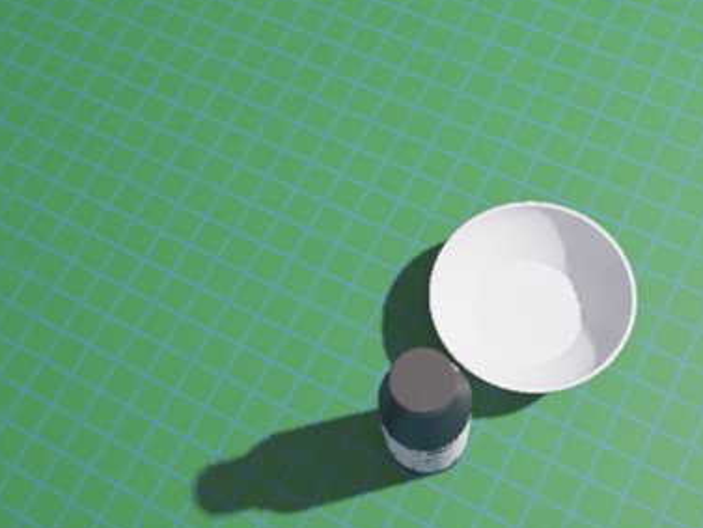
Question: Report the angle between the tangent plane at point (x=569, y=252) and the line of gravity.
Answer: 43°

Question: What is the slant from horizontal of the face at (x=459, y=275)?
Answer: 49°

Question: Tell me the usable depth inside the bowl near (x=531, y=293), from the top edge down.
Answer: 0.031 metres

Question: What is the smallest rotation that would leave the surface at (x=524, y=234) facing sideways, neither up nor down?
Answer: 41°

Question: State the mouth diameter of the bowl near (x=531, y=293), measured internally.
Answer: 0.112 metres

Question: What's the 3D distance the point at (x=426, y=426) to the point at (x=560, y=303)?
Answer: 0.162 metres

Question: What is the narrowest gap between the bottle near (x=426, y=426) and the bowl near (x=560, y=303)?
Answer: 0.016 metres

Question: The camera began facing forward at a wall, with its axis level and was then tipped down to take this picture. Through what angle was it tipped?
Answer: 67°

